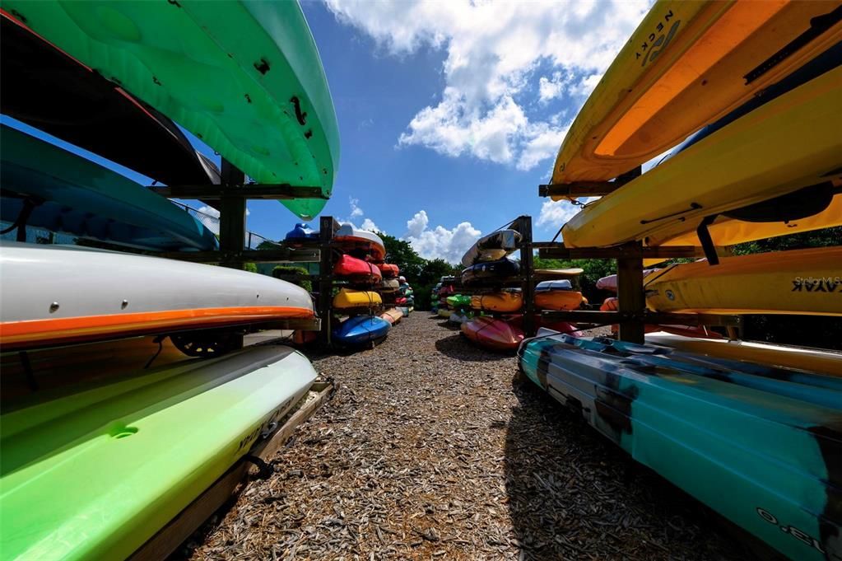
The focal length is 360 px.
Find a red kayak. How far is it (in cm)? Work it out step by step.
Pixel: (507, 331)
Endpoints: (462, 332), (575, 328)
Span in pixels = √((575 - 462)² + (332 - 328)²) = 113 px
True span ≈ 150.3 cm
Depth = focal length · true span / span in pixels = 360 · 150.3 / 113 = 478.8 cm
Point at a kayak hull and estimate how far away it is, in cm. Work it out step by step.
Pixel: (360, 330)
Endpoints: (333, 336), (391, 324)
Span in pixels = √((391 - 333)² + (336 - 324)²) = 59 px
True span ≈ 79.9 cm
Depth = focal length · true span / span in pixels = 360 · 79.9 / 59 = 487.5 cm
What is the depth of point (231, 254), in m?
3.00
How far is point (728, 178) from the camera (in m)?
1.84
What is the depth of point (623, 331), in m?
3.19
